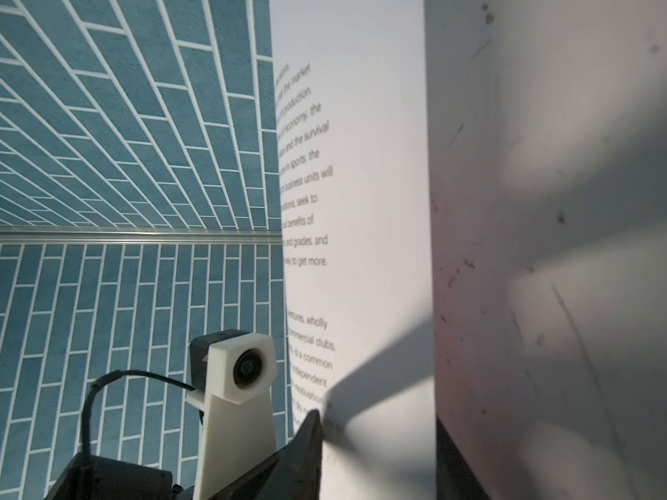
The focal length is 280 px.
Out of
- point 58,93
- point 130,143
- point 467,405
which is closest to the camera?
point 467,405

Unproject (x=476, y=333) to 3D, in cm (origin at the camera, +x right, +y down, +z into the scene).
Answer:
(4.8, 2.6, 8.8)

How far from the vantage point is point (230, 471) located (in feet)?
0.467

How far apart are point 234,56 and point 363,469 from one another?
411 mm

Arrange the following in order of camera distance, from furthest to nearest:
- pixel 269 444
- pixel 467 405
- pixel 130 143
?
1. pixel 130 143
2. pixel 269 444
3. pixel 467 405

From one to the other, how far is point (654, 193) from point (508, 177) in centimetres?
3.4

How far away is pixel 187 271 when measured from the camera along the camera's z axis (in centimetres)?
81.9

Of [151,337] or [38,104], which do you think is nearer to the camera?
[38,104]

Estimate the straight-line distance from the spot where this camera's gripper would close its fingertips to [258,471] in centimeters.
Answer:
9.0

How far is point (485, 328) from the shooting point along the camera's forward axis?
8.4 cm

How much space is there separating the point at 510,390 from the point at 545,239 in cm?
4.1

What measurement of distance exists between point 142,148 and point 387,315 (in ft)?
1.884

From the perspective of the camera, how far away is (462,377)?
0.309 feet

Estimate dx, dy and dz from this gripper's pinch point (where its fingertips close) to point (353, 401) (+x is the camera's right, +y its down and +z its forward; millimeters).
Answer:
(-4, -16, -18)

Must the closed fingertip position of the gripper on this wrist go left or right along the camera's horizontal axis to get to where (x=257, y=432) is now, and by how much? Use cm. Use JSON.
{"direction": "left", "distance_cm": 5.1}

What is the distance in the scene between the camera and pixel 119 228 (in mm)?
801

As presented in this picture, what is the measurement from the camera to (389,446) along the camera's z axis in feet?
0.220

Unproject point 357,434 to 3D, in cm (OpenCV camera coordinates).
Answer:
(0.7, 4.7, 7.4)

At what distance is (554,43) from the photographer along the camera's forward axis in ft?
0.204

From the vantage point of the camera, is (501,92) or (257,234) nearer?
(501,92)

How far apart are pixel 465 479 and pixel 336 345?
0.042 m

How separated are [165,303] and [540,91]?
887 millimetres

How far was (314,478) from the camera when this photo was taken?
80 millimetres

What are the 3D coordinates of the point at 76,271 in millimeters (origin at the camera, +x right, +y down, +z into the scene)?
(-632, 51, 778)

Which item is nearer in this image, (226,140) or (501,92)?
(501,92)

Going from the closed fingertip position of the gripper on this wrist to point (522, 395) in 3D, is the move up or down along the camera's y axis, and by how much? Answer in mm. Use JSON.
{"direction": "up", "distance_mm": 17}

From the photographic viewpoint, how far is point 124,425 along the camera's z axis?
698 millimetres
